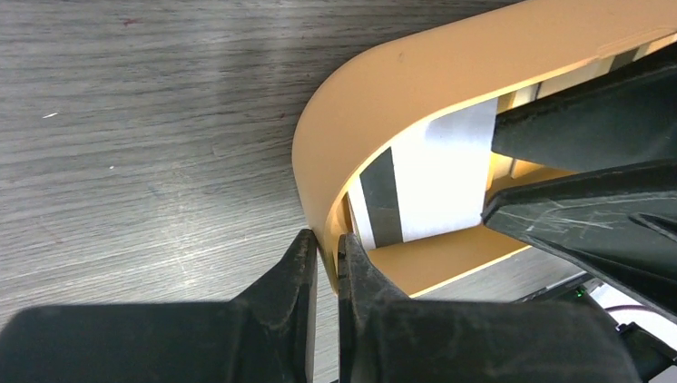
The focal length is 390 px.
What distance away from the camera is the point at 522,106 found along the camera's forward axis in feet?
0.443

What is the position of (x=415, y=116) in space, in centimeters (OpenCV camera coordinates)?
(2.0, -1.9, 10.0)

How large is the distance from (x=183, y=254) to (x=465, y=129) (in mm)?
116

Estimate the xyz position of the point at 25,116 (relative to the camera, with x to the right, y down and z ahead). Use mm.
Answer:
(-77, -18, 94)

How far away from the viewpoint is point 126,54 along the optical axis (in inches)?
3.73

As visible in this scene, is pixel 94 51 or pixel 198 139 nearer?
pixel 94 51

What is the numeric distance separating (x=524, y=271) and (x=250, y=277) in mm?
315

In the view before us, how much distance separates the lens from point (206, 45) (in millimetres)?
103

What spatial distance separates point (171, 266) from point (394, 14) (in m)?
0.124

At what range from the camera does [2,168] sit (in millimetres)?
99

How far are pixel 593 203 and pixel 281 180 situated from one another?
100 mm

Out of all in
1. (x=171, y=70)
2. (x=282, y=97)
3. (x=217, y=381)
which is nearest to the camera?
(x=217, y=381)

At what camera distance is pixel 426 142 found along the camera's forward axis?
0.139m

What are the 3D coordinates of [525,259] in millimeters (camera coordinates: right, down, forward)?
(175, 63, 369)

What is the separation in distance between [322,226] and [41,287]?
0.101m

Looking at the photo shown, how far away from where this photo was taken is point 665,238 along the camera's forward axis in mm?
101

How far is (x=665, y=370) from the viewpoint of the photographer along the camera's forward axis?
0.422m

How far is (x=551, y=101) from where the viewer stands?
0.129 m

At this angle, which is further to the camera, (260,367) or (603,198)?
(603,198)

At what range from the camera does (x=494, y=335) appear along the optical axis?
0.032 meters

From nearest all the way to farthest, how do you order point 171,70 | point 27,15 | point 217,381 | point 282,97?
1. point 217,381
2. point 27,15
3. point 171,70
4. point 282,97

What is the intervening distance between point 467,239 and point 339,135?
4.14 inches

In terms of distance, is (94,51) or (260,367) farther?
(94,51)
